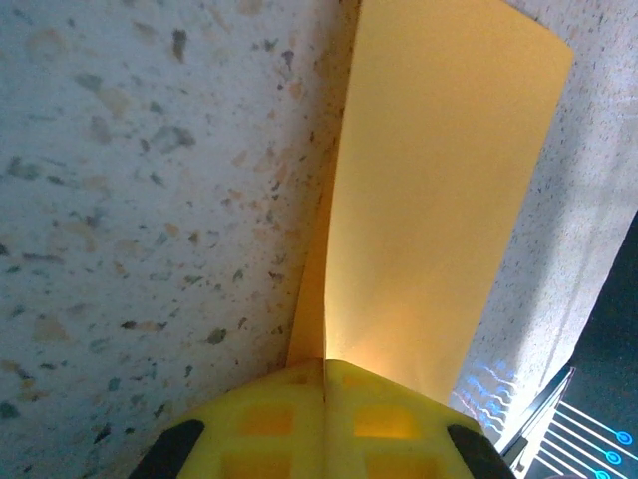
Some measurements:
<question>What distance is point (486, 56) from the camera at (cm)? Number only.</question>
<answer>10.1</answer>
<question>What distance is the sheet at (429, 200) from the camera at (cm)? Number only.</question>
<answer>10.6</answer>
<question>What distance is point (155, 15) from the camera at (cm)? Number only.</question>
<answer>4.7</answer>
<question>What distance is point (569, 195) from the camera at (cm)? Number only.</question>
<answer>21.3</answer>
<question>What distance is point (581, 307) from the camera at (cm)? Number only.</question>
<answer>41.0</answer>
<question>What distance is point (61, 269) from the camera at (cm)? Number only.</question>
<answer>4.9</answer>
